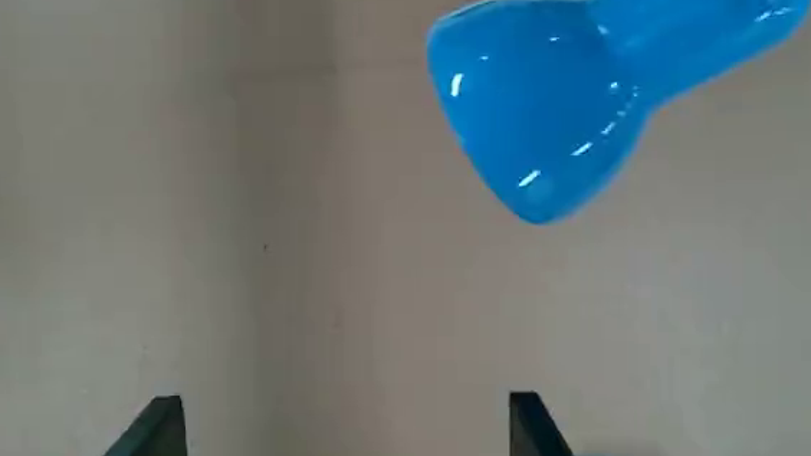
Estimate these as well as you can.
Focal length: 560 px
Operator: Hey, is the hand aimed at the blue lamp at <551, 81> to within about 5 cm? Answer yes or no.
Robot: No
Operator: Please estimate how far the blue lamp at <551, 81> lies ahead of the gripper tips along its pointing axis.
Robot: 7.3 cm
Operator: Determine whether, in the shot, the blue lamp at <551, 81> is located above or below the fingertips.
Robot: Above
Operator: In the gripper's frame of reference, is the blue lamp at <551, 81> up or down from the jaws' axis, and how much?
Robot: Up: 9.4 cm
